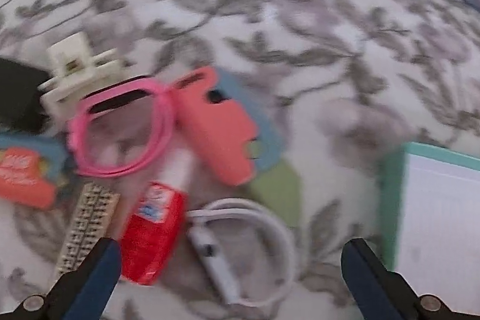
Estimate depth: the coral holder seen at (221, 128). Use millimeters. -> Estimated at 159 millimeters.
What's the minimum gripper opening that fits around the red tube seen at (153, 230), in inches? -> About 1.0 inches.
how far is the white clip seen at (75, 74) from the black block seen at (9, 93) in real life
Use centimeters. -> Roughly 5.8 centimeters in a straight line.
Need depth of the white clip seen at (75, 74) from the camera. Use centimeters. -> Estimated at 14.1 centimeters.
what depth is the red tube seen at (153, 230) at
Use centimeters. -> I'd say 14.1 centimeters.
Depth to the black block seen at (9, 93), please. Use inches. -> 5.9 inches or so.
